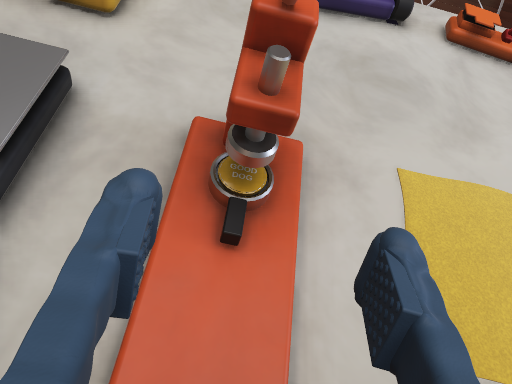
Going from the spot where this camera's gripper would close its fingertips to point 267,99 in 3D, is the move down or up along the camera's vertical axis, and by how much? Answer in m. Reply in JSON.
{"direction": "up", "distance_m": 0.078}

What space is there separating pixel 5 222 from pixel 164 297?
0.15 m

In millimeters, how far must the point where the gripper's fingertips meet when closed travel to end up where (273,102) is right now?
156

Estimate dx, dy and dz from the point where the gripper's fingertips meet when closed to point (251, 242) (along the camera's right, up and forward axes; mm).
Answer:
(-6, -27, 202)

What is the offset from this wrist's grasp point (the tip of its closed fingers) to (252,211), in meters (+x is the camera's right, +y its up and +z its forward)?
(-0.006, -0.002, 0.220)

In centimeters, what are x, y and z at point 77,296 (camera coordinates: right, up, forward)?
(-3.6, -2.1, 8.1)

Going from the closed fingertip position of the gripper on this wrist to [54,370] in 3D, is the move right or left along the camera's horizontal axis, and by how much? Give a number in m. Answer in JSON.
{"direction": "left", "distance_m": 0.035}

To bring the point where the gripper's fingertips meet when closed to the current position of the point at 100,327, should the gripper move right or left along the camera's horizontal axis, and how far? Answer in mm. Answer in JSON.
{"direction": "left", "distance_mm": 37}

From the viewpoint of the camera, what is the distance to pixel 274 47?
0.840 ft

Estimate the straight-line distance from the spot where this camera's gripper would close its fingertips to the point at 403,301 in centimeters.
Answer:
4.9

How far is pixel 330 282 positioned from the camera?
35.3cm

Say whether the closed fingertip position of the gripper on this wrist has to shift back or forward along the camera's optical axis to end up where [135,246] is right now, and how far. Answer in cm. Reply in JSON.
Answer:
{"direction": "back", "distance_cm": 3.9}

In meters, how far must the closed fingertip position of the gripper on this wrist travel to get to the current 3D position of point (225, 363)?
0.18

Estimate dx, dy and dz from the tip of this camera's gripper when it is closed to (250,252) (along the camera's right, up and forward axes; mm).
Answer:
(-7, -35, 196)

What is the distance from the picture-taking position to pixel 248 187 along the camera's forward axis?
346 millimetres

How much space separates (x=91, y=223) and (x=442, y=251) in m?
0.38

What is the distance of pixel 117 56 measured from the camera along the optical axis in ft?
1.53

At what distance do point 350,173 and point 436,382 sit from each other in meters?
0.36

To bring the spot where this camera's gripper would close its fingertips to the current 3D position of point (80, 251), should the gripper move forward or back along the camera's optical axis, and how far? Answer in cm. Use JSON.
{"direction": "back", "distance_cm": 4.3}

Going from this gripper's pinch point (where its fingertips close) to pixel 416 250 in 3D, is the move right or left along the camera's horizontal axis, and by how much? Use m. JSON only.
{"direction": "right", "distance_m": 0.048}
